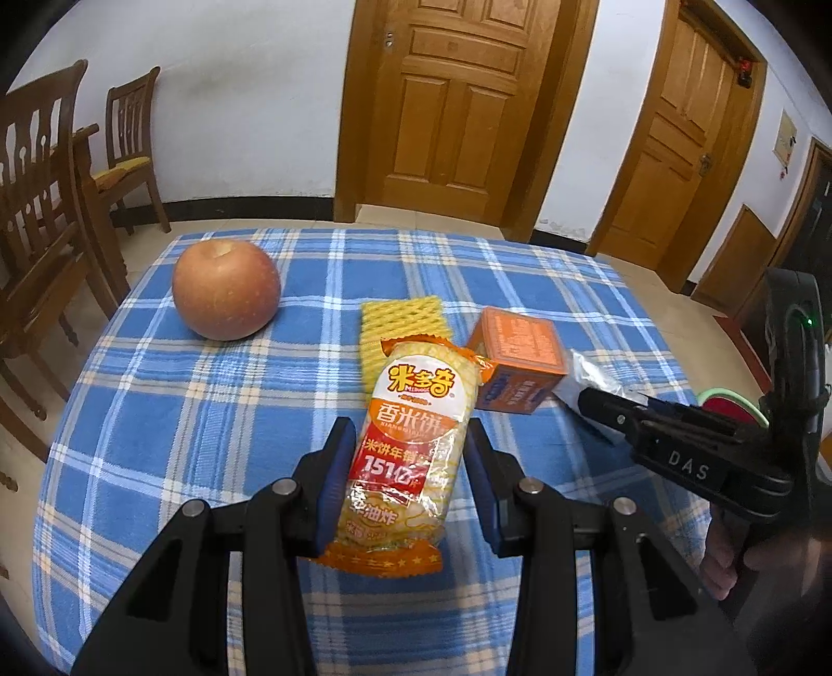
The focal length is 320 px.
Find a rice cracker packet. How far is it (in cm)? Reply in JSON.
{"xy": [411, 442], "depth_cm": 10.6}
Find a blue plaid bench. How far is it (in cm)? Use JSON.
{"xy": [208, 416], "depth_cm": 15.7}
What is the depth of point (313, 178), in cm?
128.7
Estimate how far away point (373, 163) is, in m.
1.44
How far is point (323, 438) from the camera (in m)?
0.16
